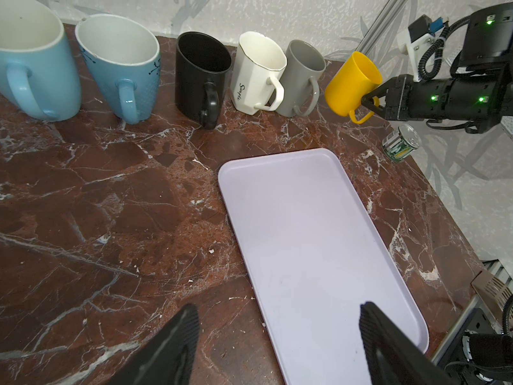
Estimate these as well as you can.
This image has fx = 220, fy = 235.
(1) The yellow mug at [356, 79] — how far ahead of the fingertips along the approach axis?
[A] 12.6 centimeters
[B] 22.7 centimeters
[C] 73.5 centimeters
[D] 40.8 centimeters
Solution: [D] 40.8 centimeters
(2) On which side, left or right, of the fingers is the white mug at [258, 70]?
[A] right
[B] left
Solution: [B] left
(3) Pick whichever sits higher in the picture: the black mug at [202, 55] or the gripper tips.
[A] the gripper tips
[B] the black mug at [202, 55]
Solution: [B] the black mug at [202, 55]
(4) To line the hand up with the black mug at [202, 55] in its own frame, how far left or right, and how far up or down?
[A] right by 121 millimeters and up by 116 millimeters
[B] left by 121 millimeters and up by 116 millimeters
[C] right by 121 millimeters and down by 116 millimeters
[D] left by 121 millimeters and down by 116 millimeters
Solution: [B] left by 121 millimeters and up by 116 millimeters
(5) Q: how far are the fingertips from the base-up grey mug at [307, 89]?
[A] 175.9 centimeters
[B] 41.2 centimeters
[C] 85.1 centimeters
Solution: [B] 41.2 centimeters
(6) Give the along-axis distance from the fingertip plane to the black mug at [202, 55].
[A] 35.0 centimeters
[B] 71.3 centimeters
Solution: [A] 35.0 centimeters
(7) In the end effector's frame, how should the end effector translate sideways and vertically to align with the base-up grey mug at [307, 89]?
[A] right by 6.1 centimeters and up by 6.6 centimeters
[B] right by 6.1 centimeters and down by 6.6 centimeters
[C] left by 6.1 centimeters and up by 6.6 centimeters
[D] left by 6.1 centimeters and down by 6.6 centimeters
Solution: [A] right by 6.1 centimeters and up by 6.6 centimeters
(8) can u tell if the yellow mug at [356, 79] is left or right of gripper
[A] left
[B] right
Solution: [B] right
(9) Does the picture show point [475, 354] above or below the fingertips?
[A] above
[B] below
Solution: [B] below
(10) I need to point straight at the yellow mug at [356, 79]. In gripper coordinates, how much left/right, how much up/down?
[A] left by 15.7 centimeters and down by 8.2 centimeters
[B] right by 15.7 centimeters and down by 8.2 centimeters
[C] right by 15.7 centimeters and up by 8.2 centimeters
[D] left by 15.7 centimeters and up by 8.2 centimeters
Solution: [C] right by 15.7 centimeters and up by 8.2 centimeters
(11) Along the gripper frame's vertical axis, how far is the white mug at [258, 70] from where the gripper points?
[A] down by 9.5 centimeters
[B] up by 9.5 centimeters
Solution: [B] up by 9.5 centimeters
